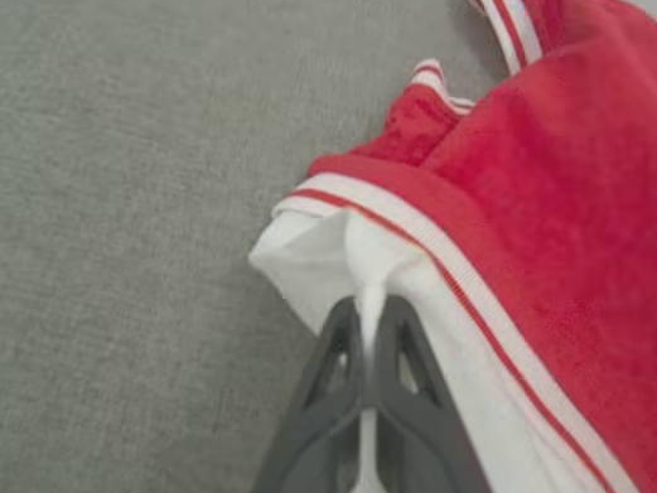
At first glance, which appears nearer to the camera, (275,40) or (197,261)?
(197,261)

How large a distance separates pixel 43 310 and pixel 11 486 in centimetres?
3.8

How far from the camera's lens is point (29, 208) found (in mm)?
155

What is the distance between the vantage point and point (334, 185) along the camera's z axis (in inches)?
6.26

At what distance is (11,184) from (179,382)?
0.066m

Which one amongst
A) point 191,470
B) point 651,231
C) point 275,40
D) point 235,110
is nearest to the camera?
point 191,470

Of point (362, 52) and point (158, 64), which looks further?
point (362, 52)

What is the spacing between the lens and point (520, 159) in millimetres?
175

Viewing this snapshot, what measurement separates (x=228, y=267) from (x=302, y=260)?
0.022 m

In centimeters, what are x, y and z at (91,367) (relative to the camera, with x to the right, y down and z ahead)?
(-5.3, 2.7, 14.0)

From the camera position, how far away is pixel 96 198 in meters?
0.161

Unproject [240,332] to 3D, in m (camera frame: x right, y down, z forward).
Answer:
(-0.022, 0.021, 0.153)

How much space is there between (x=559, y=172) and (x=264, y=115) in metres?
0.090

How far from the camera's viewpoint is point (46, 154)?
16.4 centimetres

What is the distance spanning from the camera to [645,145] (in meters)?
0.160

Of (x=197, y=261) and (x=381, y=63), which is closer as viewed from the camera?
(x=197, y=261)

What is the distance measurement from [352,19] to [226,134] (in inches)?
3.32

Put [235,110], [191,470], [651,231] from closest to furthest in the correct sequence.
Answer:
[191,470] → [651,231] → [235,110]

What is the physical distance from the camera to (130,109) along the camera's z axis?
0.589 ft

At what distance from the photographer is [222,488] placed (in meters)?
0.135

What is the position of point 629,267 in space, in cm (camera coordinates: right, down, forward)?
(8.0, 0.6, 16.0)

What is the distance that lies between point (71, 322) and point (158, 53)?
0.093 m

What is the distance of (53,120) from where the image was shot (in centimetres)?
17.0
